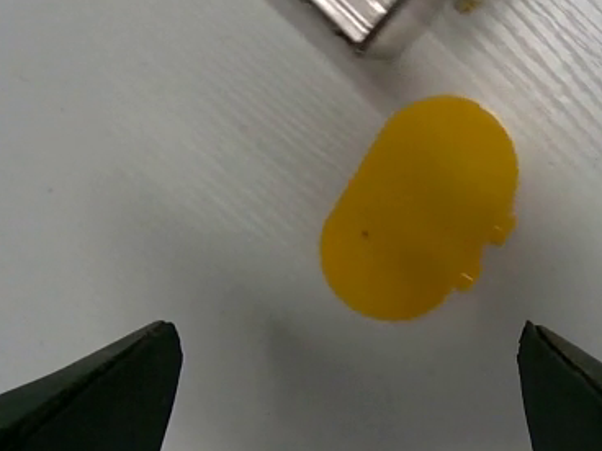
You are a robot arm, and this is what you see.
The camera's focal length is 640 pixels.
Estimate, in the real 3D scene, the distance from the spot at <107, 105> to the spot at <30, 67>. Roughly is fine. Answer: approximately 3 cm
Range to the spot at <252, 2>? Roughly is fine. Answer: approximately 19 cm
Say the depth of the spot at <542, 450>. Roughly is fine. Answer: approximately 12 cm
